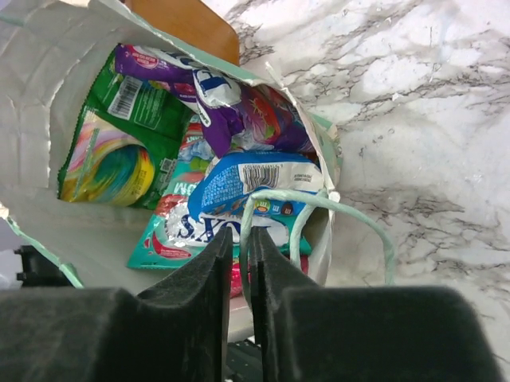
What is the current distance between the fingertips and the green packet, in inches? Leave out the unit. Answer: 6.3
